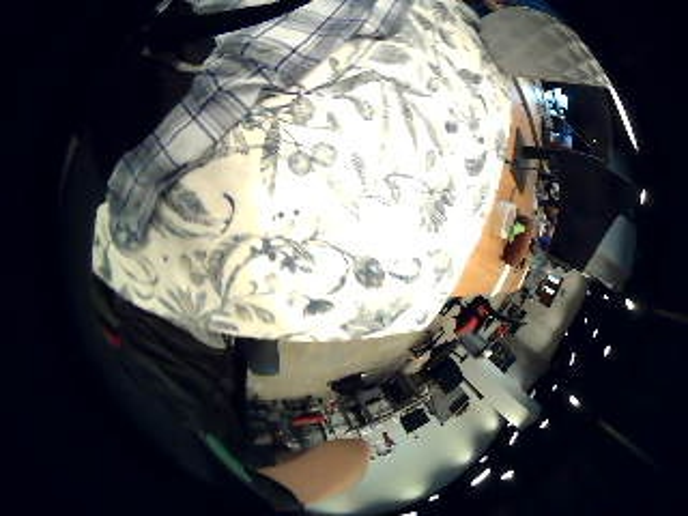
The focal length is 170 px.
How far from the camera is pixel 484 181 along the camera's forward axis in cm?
21.7

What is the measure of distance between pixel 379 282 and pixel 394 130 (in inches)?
6.74

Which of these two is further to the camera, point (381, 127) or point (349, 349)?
point (349, 349)

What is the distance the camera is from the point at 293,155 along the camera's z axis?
0.12 m

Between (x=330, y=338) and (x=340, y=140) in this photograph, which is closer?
(x=340, y=140)

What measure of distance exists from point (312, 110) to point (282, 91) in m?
0.03

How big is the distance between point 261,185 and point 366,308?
18.6 cm

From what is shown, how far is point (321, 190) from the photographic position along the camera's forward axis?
0.452 feet

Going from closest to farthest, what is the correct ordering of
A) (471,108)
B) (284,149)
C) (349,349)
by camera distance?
(284,149), (471,108), (349,349)

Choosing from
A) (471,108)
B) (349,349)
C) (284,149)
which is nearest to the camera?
(284,149)

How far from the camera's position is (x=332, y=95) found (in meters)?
0.11

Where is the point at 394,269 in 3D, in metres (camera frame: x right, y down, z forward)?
(0.059, 0.043, 0.201)

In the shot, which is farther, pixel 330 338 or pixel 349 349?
pixel 349 349

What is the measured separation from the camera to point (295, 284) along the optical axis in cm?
15.9

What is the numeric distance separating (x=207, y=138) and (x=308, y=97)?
3.40 inches

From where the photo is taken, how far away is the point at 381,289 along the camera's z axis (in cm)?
20.4

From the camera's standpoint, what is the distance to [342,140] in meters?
0.13

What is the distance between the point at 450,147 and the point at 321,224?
183mm

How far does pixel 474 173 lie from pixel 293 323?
0.32m

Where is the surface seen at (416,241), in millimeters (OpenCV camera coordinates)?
(85, 8, 198)

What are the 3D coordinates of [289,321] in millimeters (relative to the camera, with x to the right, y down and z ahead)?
(-67, 100, 173)

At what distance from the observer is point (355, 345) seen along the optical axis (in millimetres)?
1774

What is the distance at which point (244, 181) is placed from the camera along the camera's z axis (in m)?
0.11
